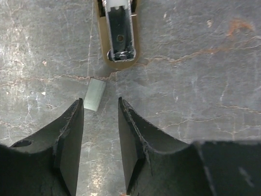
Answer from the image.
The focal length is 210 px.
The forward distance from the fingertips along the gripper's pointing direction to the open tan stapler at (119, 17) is 2.9 centimetres.
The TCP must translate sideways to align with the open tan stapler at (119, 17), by 1.1 centimetres right.
